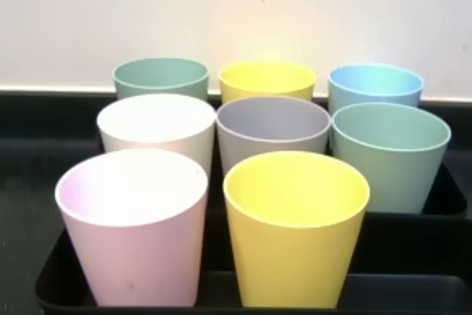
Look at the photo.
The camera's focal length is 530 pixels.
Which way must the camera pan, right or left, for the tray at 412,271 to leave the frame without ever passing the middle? Left.
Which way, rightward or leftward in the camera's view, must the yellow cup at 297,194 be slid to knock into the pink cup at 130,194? Leftward.
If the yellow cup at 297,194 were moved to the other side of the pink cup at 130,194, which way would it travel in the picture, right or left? Left.
